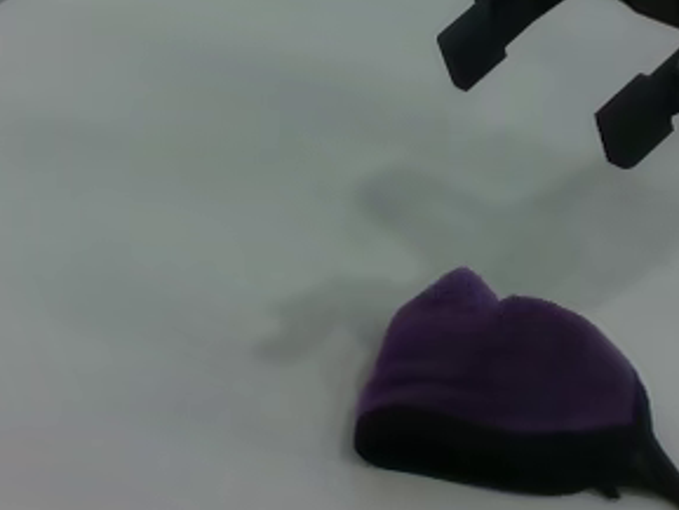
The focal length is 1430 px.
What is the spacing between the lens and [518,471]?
0.457m

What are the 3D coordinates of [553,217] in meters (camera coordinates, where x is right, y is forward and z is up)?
(0.091, 0.613, 0.016)

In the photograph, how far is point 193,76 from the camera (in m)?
0.664

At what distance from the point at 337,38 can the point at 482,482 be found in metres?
0.329

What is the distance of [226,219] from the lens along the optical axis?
56.5 cm

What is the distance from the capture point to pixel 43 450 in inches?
17.18

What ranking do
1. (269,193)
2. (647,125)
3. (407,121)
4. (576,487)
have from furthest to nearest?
(407,121) → (269,193) → (576,487) → (647,125)

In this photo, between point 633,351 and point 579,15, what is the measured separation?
32.1cm

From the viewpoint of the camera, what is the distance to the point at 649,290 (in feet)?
1.895

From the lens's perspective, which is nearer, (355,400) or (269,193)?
(355,400)

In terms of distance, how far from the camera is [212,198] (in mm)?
577

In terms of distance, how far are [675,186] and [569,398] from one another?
0.704ft

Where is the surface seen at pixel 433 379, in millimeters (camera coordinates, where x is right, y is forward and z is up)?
(30, 462, -40)

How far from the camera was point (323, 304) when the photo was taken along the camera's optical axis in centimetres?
52.9

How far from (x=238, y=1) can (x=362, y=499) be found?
37.1 centimetres

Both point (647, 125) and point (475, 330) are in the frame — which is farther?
point (475, 330)

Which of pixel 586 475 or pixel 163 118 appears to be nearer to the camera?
pixel 586 475

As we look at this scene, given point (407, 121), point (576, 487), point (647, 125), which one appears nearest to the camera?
point (647, 125)

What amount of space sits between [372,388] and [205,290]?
8.9 cm

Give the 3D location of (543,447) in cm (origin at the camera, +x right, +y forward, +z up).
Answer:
(6.5, 46.0, -6.1)

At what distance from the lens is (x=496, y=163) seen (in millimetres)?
645

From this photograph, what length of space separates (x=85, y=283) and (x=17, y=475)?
4.09 inches

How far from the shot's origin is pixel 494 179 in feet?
2.074
